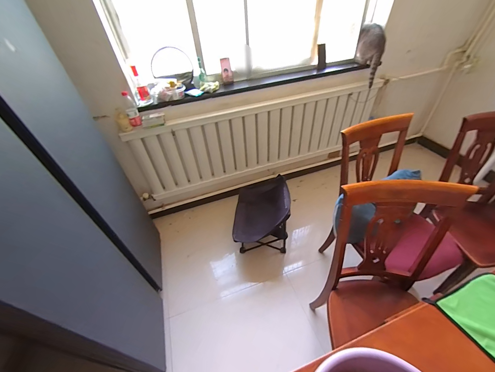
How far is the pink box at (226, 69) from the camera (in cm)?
140.6
